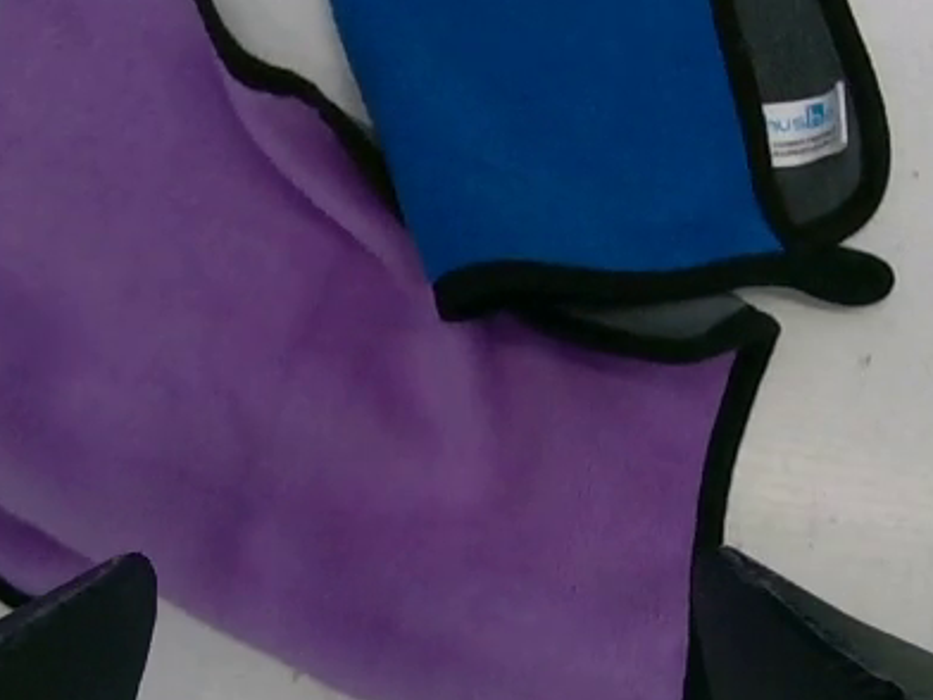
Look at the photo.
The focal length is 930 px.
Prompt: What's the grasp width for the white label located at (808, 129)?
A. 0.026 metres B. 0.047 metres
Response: A

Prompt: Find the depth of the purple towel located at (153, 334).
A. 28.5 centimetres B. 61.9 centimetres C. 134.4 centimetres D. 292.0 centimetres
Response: A

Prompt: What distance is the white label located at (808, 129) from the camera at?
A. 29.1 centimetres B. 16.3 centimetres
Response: A

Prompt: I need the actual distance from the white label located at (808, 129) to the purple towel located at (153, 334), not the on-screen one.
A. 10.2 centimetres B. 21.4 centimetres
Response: B

